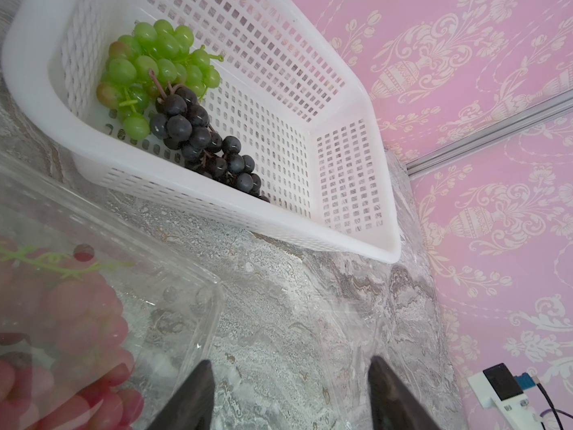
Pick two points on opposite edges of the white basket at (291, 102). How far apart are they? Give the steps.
Physical size ≈ 37.3 cm
Edge pixels: (10, 28), (380, 140)
Apparent size = √((380 - 10)² + (140 - 28)²) = 387 px
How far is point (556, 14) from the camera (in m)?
0.483
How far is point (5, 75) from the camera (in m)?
0.106
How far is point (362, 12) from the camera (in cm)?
47.2
